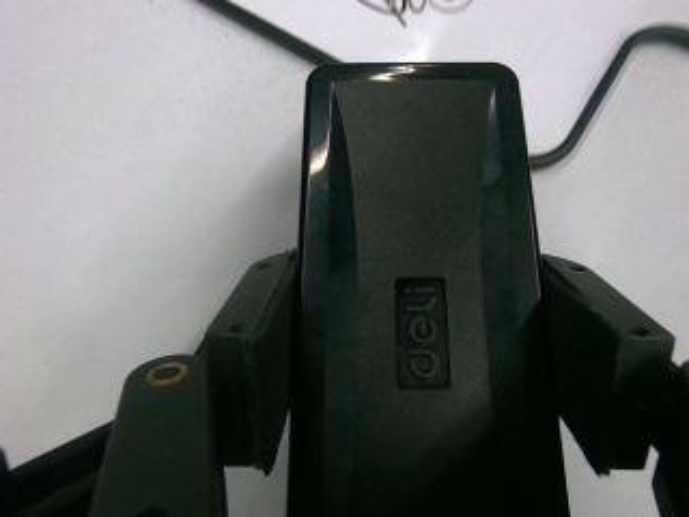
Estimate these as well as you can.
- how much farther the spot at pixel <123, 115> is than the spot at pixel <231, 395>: 9.6 cm
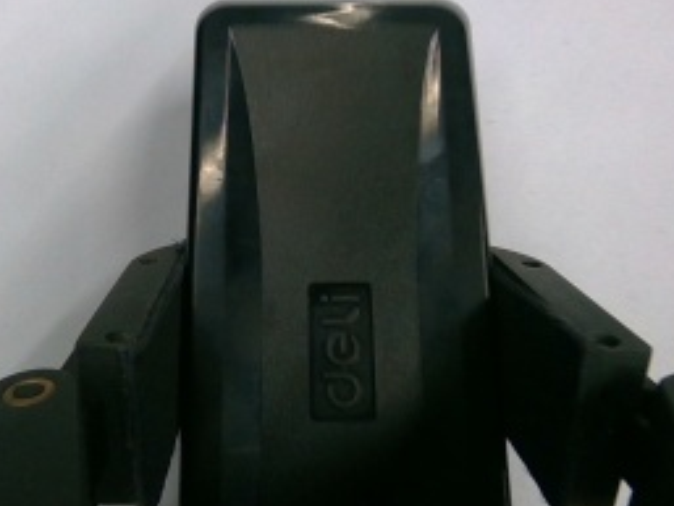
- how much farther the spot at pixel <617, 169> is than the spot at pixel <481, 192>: 5.2 cm
